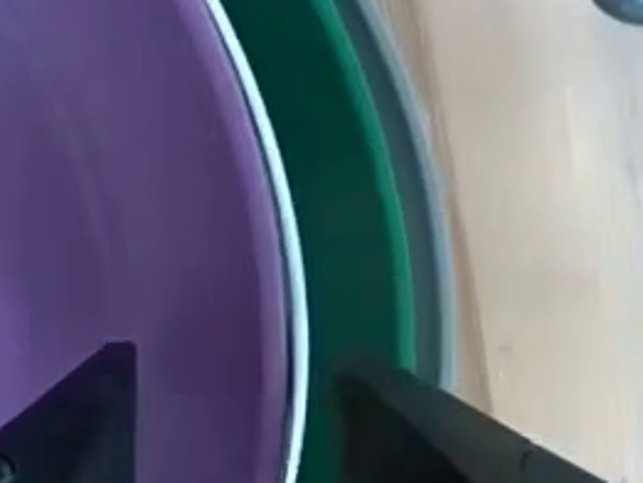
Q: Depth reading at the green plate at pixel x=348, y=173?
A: 117 mm
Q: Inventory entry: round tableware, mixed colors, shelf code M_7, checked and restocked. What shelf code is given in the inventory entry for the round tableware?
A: The shelf code is M_7.
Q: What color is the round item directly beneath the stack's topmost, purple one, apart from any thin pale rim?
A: Green
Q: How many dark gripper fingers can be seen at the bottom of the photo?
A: Two
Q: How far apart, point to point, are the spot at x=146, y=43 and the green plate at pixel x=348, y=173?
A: 34 mm
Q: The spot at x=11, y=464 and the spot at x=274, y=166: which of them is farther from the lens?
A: The spot at x=274, y=166
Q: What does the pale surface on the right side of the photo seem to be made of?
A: Light wood
